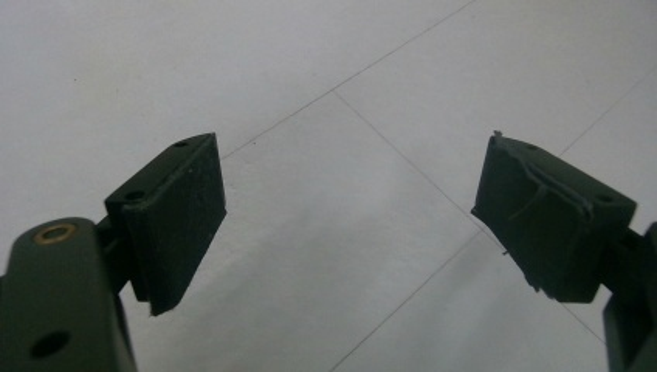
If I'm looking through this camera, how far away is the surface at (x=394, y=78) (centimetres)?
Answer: Around 16.6 centimetres.
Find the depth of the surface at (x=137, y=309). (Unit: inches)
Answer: It's 4.7 inches away.
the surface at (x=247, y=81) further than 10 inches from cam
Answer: No.
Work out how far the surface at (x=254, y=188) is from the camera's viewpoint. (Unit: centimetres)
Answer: It's 14.0 centimetres away.
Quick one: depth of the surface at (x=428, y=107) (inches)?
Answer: 6.2 inches from the camera.
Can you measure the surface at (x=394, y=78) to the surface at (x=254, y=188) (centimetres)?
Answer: Approximately 8.7 centimetres.
